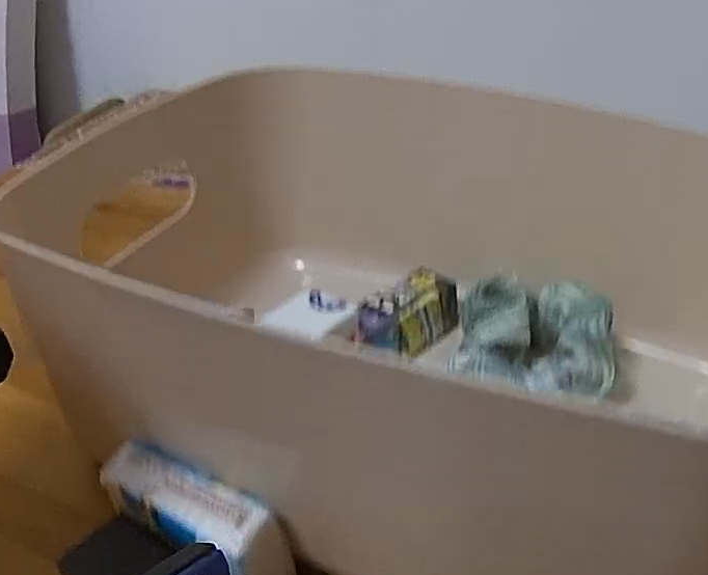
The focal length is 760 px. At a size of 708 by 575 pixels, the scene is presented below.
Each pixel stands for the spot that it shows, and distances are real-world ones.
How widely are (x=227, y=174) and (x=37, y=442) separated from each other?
0.550 feet

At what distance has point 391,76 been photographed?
14.77 inches

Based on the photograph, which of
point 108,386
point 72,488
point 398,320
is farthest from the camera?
point 398,320

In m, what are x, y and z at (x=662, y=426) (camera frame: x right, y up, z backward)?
(0.066, -0.029, -0.156)

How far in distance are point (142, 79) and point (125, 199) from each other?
11.47 inches

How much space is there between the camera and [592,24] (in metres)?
0.574

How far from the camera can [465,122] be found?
0.366 m

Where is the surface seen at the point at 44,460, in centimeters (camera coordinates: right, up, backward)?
(-14.4, -7.4, -33.1)

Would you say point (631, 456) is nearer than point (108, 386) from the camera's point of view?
Yes

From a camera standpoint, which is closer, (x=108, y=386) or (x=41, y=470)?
(x=108, y=386)

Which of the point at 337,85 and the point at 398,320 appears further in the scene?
the point at 337,85

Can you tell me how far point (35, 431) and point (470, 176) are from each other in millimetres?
244

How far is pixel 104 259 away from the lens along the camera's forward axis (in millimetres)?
481

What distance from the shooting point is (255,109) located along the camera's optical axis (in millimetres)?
404

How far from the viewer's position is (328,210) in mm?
426

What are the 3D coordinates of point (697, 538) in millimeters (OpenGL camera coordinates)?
(85, -62, -174)

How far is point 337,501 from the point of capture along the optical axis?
22.3cm

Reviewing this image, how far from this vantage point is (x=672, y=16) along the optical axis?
21.29 inches

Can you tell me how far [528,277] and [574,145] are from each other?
7.4 cm

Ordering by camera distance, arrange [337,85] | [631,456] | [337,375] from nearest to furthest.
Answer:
[631,456] < [337,375] < [337,85]

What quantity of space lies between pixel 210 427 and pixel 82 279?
0.060 meters

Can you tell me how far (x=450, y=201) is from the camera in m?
0.389

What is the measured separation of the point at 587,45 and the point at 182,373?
0.482 metres
